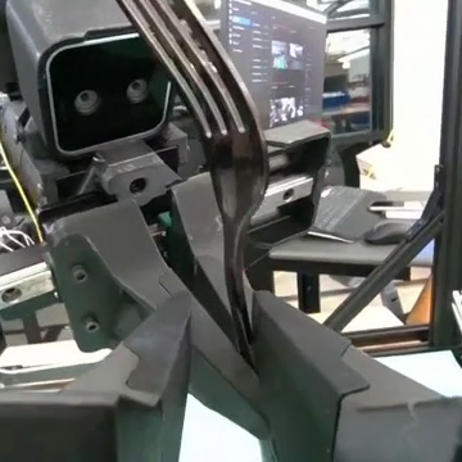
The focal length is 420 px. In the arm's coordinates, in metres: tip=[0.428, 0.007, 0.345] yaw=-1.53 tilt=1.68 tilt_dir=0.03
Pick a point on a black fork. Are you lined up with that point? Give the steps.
Black fork: at (231, 193)
Going straight down, the gripper lands at: (224, 362)
Error right in the image ~ 0.005 m
Error up in the image ~ -0.003 m
Image right, in the arm's axes = (cos(yaw), sin(yaw)) = (cos(-1.53), sin(-1.53)) = (0.041, -0.999)
Image up, in the arm's axes = (-sin(yaw), cos(yaw)) = (0.999, 0.041)
Move = error right * image right + error up * image up = 0.005 * (0.041, -0.999) + (-0.003) * (0.999, 0.041) = (-0.003, -0.005) m
Target = tip + move = (0.428, 0.007) + (-0.003, -0.005) = (0.425, 0.002) m
Length of the move = sqrt((-0.003)**2 + (-0.005)**2) = 0.006 m
Lined up (within 0.02 m)? 0.006 < 0.02, so yes
